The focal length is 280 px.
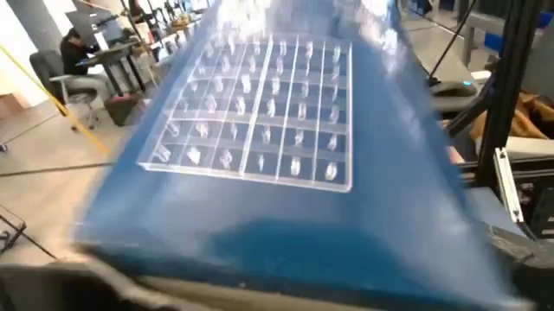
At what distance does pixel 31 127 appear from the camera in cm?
423.7

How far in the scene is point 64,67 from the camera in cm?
342.9

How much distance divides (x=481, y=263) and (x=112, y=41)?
428.2cm

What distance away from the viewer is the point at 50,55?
3.42m

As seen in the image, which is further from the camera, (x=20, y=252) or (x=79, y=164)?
(x=79, y=164)

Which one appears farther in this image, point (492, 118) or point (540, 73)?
point (540, 73)

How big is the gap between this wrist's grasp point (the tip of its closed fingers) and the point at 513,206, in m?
0.64

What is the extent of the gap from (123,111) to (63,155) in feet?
2.76

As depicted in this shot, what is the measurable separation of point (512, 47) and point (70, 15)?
4174 millimetres

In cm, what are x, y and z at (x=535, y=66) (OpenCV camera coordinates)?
(99.4, -35.7, 107.5)

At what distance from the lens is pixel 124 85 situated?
3611 mm

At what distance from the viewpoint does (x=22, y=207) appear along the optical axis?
2.54m

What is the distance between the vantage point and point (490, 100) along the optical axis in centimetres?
52.9

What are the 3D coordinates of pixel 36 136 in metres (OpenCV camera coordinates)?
(-3.508, -0.306, 4.005)

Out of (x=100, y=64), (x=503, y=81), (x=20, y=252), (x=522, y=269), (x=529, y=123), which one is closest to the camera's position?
(x=522, y=269)

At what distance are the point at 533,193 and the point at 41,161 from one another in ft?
14.04

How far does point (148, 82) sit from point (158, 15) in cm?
115.6

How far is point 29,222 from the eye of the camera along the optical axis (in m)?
2.34

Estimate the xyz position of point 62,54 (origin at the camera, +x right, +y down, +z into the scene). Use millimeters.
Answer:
(-2612, -1248, 3340)

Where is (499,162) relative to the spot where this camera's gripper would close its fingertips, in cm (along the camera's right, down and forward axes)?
(44.6, -0.9, 46.3)

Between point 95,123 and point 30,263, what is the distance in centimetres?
251.5

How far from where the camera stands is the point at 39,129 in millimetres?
4282

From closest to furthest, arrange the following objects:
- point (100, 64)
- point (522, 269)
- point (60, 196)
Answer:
point (522, 269) → point (60, 196) → point (100, 64)

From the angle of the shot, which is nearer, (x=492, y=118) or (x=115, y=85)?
(x=492, y=118)

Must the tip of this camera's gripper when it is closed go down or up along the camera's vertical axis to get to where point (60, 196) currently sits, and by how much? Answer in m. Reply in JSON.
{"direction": "down", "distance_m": 0.340}

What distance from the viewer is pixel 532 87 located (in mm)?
1031

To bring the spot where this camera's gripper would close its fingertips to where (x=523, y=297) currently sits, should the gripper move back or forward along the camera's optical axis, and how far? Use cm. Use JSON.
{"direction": "back", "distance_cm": 5.2}
